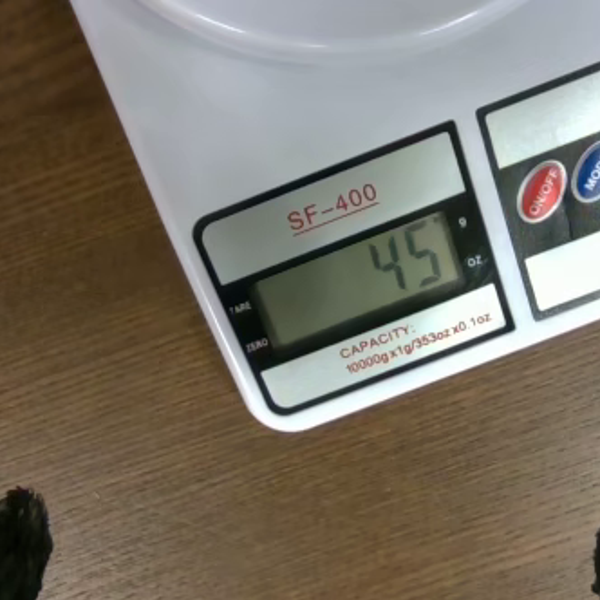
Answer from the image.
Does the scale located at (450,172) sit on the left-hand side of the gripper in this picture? no
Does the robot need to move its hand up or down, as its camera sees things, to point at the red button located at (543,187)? up
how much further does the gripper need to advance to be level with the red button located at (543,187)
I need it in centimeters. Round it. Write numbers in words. eight centimetres
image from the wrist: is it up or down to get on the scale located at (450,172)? up
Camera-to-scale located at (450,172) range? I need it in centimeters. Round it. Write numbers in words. fourteen centimetres
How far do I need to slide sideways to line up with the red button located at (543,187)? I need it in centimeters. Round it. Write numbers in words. five centimetres to the right
